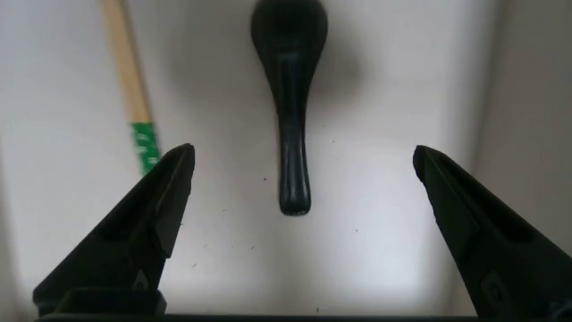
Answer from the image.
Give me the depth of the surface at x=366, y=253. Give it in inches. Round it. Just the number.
9

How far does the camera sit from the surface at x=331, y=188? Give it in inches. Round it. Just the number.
8

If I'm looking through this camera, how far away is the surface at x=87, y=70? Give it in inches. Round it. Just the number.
7

